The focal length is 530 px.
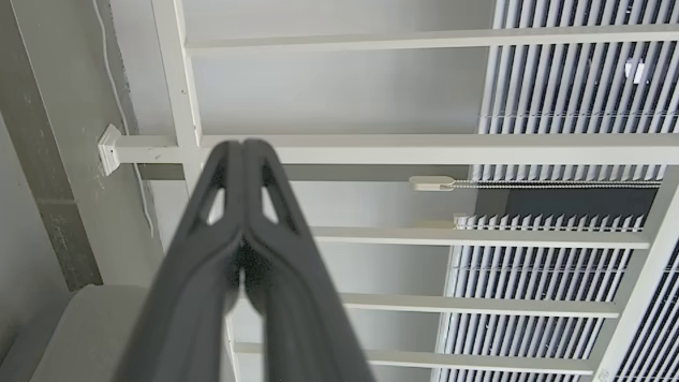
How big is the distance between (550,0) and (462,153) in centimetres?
26.7

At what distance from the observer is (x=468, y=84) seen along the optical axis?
1119 mm

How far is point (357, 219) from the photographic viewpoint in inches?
49.80

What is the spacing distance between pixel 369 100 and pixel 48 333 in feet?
2.48

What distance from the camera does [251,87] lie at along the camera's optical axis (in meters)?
1.10

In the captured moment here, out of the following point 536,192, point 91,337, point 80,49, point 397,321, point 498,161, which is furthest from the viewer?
point 397,321

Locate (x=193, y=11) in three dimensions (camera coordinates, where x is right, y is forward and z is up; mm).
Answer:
(-288, 997, 363)

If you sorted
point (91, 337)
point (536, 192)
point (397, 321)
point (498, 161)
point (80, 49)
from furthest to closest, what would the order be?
point (397, 321)
point (536, 192)
point (498, 161)
point (80, 49)
point (91, 337)

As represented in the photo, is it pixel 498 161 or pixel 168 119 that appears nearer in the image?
pixel 498 161

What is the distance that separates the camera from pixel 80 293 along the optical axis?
74.7cm

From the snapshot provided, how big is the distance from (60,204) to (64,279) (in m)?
0.19

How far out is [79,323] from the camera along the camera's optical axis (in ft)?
2.31

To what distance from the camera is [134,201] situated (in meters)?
1.09

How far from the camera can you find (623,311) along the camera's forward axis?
45.06 inches

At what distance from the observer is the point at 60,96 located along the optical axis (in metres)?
0.74

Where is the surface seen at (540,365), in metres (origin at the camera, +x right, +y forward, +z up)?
(0.422, 1.291, -0.371)

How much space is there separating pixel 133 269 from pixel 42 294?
0.893 ft

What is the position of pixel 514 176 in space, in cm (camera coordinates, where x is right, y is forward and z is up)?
(31.6, 106.3, 3.2)

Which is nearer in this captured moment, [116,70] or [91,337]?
[91,337]

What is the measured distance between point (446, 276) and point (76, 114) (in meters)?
0.80

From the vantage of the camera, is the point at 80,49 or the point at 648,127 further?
the point at 648,127

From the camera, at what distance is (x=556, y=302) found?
119.1cm

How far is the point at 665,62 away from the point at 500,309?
1.815 feet
